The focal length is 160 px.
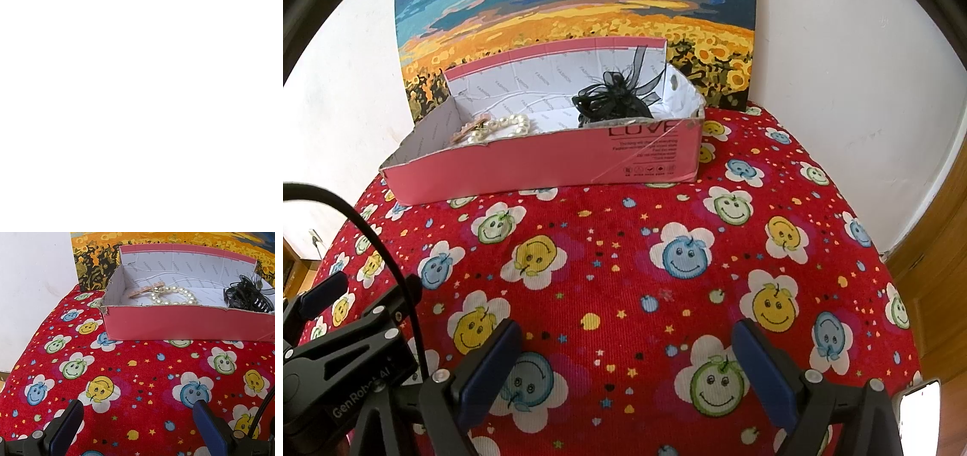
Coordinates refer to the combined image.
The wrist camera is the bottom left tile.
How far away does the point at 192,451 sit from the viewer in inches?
3.70

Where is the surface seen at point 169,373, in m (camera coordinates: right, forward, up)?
(0.031, 0.150, -0.029)

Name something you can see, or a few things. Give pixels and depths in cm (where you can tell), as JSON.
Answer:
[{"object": "box", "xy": [194, 326], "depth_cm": 16.5}, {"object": "white wall", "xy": [3, 272]}]

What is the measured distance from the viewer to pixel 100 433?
0.368 ft

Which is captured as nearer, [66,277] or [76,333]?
[76,333]

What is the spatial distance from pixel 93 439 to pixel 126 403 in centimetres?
4.4

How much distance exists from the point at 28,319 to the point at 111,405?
1.719ft

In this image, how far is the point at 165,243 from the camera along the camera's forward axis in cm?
24.1

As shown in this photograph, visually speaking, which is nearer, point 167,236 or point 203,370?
point 203,370

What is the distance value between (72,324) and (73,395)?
5.09 inches

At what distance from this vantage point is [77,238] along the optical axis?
0.262 meters

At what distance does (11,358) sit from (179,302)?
2.810ft

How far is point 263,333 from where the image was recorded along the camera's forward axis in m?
0.158

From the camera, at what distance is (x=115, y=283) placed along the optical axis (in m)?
0.232

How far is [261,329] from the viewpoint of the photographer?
154mm

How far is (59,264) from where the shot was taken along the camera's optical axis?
1.133 feet

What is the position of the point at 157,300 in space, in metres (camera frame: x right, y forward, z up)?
(0.031, 0.235, 0.068)

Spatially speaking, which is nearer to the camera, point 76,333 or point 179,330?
point 179,330
